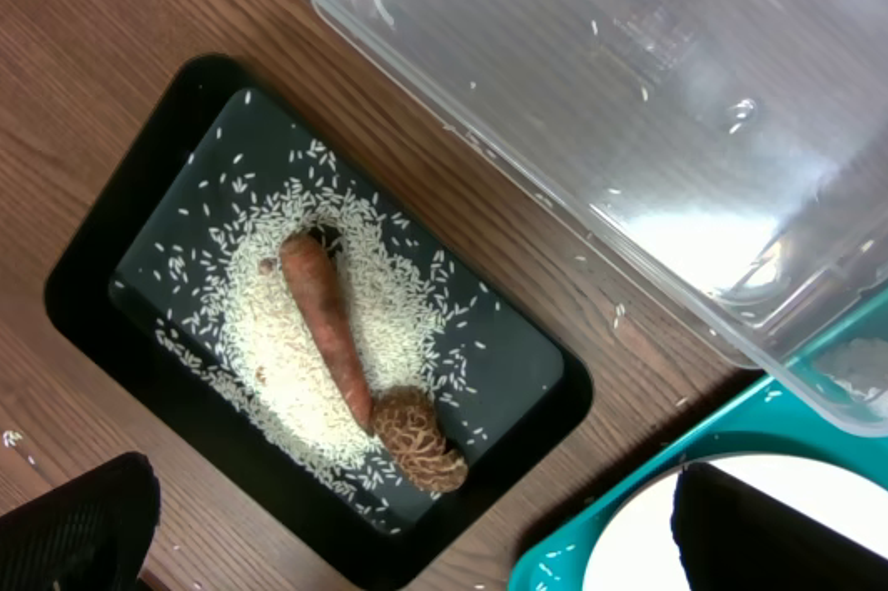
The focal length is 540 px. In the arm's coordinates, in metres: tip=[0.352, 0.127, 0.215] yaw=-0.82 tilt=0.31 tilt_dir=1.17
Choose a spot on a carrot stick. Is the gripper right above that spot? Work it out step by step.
Carrot stick: at (326, 316)
Spot straight below the gripper: (466, 286)
Offset right in the picture ≈ -0.076 m
Offset up in the picture ≈ -0.015 m
Picture right, in the arm's axes = (cos(yaw), sin(yaw)) = (cos(-0.82), sin(-0.82)) = (0.682, -0.731)
Picture up, in the arm's axes = (-sin(yaw), cos(yaw)) = (0.731, 0.682)
Move = offset right · picture right + offset up · picture up = -0.076 · (0.682, -0.731) + (-0.015) · (0.731, 0.682) = (-0.063, 0.045) m
New position = tip + move = (0.352, 0.127) + (-0.063, 0.045) = (0.289, 0.172) m
Distance to move = √((-0.063)² + 0.045²) = 0.077 m
Lined up (within 0.02 m)? 0.077 ≥ 0.02, so no
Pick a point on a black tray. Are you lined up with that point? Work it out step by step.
Black tray: at (107, 264)
Spot straight below the gripper: (466, 286)
Offset right in the picture ≈ -0.218 m
Offset up in the picture ≈ 0.008 m
Picture right, in the arm's axes = (cos(yaw), sin(yaw)) = (cos(-0.82), sin(-0.82)) = (0.682, -0.731)
Picture up, in the arm's axes = (-sin(yaw), cos(yaw)) = (0.731, 0.682)
Move = offset right · picture right + offset up · picture up = -0.218 · (0.682, -0.731) + 0.008 · (0.731, 0.682) = (-0.143, 0.165) m
New position = tip + move = (0.352, 0.127) + (-0.143, 0.165) = (0.209, 0.292) m
Distance to move = √((-0.143)² + 0.165²) = 0.218 m
Lined up (within 0.02 m)? 0.218 ≥ 0.02, so no
